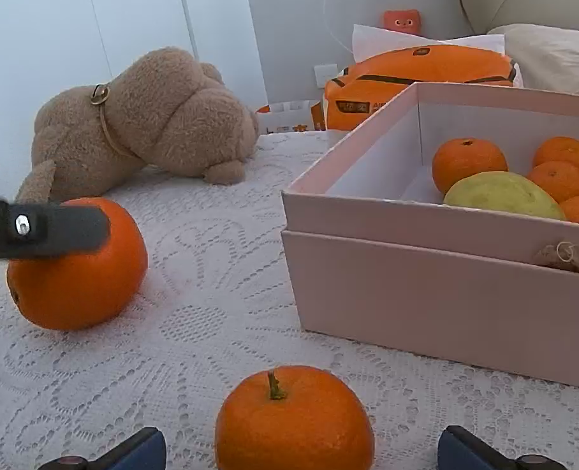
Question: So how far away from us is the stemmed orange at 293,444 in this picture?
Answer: 0.118 m

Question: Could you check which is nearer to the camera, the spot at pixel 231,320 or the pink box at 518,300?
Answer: The pink box at 518,300

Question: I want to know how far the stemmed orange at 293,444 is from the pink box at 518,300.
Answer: 0.093 m

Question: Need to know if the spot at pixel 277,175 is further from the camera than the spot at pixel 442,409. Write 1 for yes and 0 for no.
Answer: 1

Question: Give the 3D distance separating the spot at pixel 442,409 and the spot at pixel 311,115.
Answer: 1.596 m

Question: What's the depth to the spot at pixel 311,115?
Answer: 1.677 m

